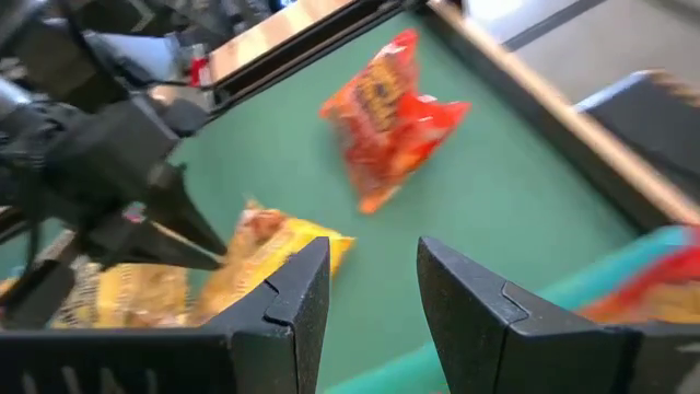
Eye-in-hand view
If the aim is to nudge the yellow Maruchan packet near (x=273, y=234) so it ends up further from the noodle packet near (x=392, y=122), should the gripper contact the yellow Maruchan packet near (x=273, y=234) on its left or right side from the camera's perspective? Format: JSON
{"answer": "right"}

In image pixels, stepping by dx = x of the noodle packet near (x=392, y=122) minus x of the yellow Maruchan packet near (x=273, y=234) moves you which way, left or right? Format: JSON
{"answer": "right"}

